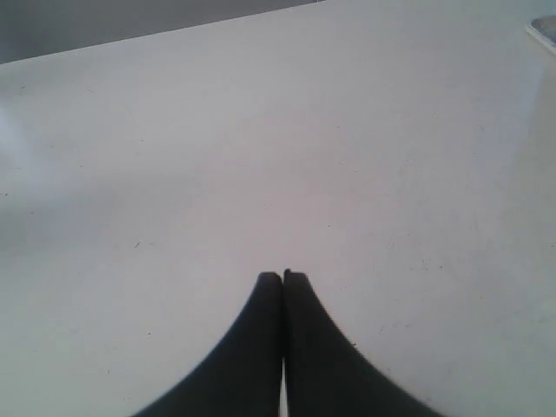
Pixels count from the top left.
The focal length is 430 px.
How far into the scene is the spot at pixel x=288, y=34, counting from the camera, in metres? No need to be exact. 0.62
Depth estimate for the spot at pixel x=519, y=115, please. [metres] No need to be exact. 0.39
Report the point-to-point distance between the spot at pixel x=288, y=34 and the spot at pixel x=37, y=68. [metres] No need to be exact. 0.37
